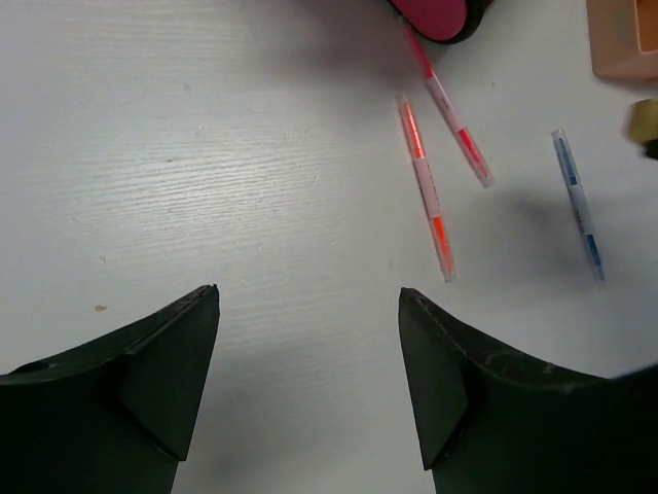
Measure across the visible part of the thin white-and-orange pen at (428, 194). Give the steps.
True size ≈ 15.2 cm
Endpoints: (402, 96), (452, 279)
Size in the image = √((452 - 402)² + (279 - 96)²) = 190 px
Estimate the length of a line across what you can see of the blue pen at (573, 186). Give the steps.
True size ≈ 15.0 cm
Endpoints: (557, 129), (602, 282)
Size in the image = √((602 - 557)² + (282 - 129)²) = 159 px
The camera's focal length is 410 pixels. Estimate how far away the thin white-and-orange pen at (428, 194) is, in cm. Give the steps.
Depth = focal length · true size / size in the image = 410 · 15.2 / 190 = 32.8 cm
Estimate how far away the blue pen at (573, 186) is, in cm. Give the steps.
Depth = focal length · true size / size in the image = 410 · 15.0 / 159 = 38.7 cm
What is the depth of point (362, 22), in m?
0.31
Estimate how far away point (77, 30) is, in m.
0.25
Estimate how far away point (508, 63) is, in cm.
35.7
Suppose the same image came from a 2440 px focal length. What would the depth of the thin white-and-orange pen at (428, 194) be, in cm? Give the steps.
Depth = focal length · true size / size in the image = 2440 · 15.2 / 190 = 195.2 cm
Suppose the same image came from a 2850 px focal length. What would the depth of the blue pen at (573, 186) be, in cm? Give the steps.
Depth = focal length · true size / size in the image = 2850 · 15.0 / 159 = 268.9 cm
